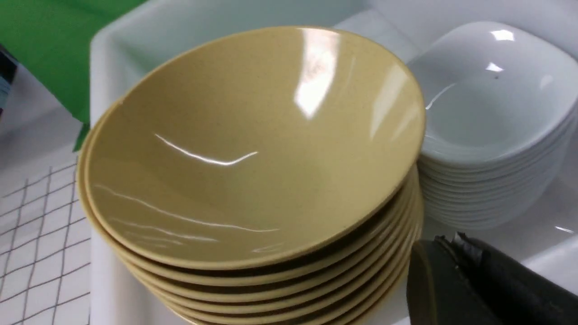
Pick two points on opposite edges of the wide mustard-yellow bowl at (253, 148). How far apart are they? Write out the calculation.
True span ≈ 20.3 cm
Edges: (87, 194), (422, 103)
Span in the image = √((422 − 87)² + (194 − 103)²) = 347 px
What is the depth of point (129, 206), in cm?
25.8
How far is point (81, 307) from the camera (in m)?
0.465
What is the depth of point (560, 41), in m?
0.279
